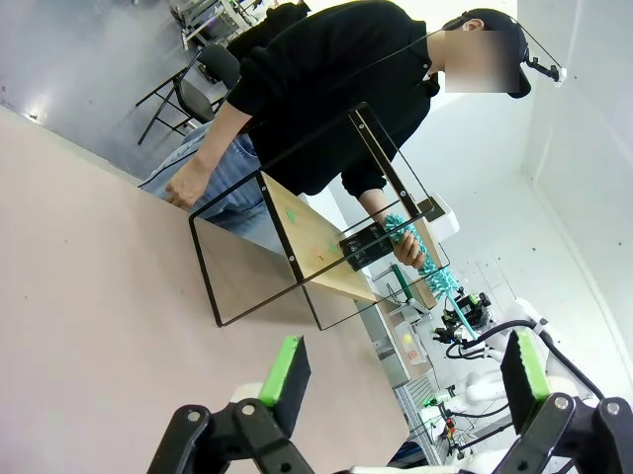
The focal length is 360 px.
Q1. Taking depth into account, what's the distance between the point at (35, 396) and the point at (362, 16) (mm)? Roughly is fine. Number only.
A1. 849

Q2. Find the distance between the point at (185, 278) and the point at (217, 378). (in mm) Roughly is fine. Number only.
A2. 207

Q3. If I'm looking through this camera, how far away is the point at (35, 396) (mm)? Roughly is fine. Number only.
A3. 240

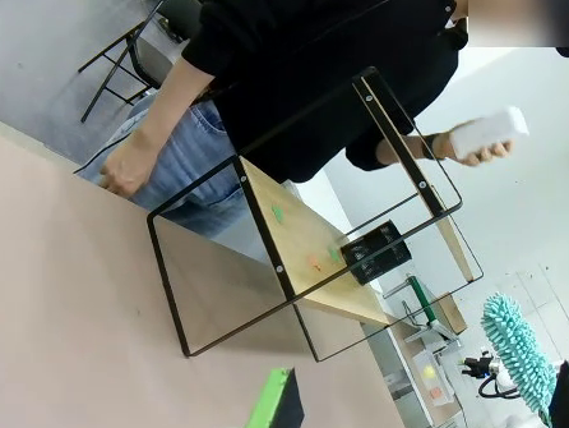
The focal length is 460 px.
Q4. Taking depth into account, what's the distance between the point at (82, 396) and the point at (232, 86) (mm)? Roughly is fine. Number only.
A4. 567

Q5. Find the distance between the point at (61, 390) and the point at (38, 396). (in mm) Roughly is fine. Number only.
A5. 36

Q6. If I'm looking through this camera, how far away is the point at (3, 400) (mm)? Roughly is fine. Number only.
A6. 326

